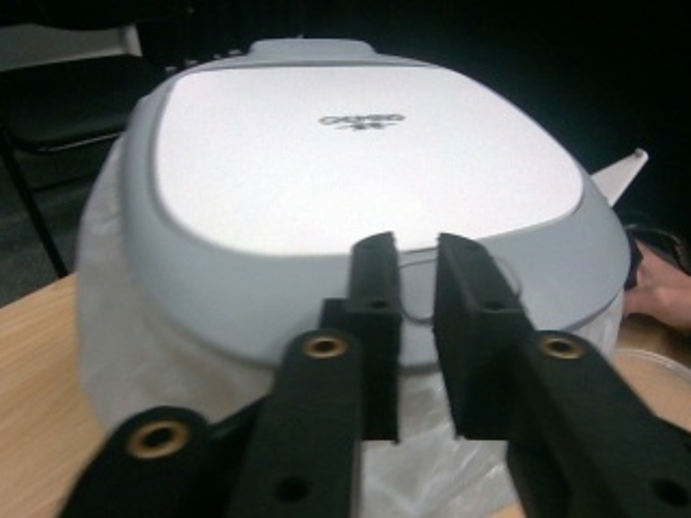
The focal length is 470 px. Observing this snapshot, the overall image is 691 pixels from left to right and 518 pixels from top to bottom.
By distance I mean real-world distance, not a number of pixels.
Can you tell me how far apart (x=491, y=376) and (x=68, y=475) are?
1.157 ft

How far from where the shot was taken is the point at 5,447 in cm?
33.8

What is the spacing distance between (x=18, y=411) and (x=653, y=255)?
0.557m

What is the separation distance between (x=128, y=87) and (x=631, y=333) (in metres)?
1.168

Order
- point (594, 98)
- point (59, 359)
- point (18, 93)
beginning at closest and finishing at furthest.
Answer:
1. point (59, 359)
2. point (594, 98)
3. point (18, 93)

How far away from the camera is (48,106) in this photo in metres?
1.043

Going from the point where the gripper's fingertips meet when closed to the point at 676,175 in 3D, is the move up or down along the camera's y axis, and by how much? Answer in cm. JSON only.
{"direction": "up", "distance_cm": 10.2}

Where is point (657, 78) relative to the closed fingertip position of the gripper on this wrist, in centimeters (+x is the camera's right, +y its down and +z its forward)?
(32.6, -20.5, 38.1)

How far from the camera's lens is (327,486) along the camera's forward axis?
0.048m

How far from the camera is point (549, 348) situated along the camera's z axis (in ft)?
0.231

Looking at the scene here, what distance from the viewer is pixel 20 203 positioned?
4.824 ft

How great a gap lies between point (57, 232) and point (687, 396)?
151.4 cm

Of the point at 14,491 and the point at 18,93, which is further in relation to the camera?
the point at 18,93

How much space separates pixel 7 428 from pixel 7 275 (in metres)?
1.108

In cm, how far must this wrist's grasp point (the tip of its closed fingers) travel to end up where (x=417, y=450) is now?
4.5

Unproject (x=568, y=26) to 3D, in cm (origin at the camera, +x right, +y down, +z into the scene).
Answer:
(26.7, -27.7, 54.1)

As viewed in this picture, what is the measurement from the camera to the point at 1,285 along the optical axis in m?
1.228

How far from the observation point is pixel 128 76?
1182 millimetres

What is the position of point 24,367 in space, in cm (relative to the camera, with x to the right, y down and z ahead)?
(-25.7, 8.7, 38.5)

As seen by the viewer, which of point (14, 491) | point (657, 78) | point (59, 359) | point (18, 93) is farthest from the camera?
point (18, 93)

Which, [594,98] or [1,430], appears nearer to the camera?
[1,430]

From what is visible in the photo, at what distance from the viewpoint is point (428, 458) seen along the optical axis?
0.121 metres

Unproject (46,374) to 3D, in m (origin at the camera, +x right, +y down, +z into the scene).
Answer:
(-0.238, 0.092, 0.382)

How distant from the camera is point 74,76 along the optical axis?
1.163m

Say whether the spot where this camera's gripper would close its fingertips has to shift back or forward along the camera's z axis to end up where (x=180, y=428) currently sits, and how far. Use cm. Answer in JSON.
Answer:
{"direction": "back", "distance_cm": 5.2}

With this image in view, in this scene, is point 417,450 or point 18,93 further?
point 18,93

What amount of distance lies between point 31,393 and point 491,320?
407 mm
